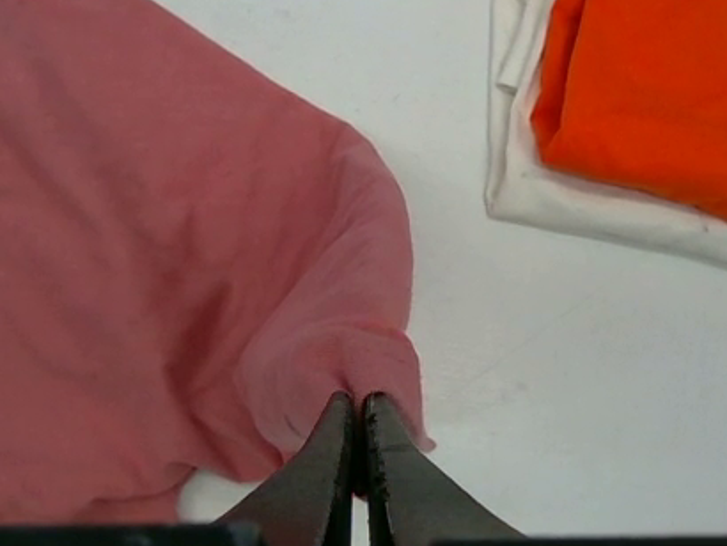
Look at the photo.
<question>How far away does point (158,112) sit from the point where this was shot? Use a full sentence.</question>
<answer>From the lens, point (158,112) is about 453 mm away.</answer>
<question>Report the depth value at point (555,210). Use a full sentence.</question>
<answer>The distance between the lens and point (555,210) is 453 mm.</answer>
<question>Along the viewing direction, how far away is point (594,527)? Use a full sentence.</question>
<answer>Seen from the camera, point (594,527) lies at a depth of 423 mm.</answer>
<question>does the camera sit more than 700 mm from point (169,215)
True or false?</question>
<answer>false</answer>
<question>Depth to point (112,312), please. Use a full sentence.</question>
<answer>From the viewpoint of this photo, point (112,312) is 414 mm away.</answer>
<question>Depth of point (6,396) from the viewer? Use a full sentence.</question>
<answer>The estimated depth of point (6,396) from the camera is 394 mm.</answer>
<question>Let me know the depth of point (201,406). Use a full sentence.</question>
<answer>The picture puts point (201,406) at a depth of 390 mm.</answer>
